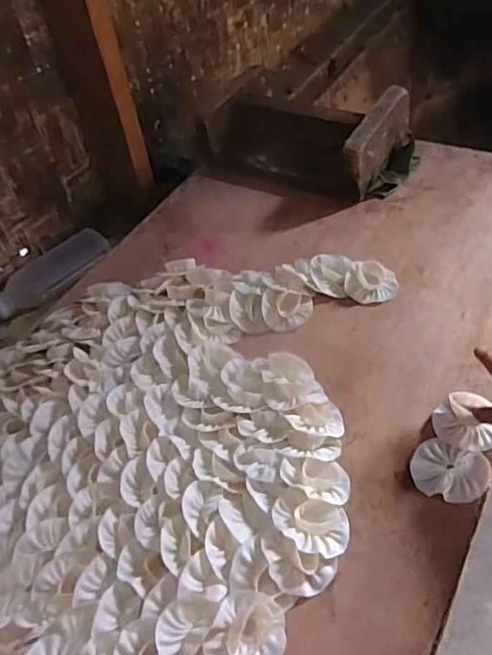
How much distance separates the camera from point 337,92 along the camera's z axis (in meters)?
1.597

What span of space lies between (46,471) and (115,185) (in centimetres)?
61.2

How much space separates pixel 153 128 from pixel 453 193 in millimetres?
637

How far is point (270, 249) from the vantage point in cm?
88.2

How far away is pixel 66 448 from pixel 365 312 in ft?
1.341

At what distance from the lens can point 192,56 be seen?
123.9 cm

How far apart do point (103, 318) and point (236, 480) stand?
1.075ft

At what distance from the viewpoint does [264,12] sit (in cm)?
140.5

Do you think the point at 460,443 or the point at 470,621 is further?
the point at 470,621

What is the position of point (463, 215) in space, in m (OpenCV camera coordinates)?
(0.337, -0.174, 0.859)

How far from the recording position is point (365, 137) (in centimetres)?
87.0

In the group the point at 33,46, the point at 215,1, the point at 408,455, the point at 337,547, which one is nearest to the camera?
the point at 337,547

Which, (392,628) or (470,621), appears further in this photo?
(470,621)

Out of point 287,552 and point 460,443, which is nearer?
point 287,552

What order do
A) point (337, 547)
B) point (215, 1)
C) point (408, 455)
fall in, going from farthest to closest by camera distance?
point (215, 1) > point (408, 455) > point (337, 547)

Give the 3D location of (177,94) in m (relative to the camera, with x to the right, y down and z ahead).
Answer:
(-0.140, -0.491, 1.245)

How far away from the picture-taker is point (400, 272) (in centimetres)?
80.0

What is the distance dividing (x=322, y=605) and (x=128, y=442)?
0.271 meters

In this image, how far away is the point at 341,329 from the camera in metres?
0.754

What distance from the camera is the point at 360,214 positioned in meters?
0.905

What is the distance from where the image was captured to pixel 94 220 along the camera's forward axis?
3.738ft

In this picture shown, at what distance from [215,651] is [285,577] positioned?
8.6 cm

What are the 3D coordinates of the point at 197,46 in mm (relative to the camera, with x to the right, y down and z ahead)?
(-97, -591, 1241)
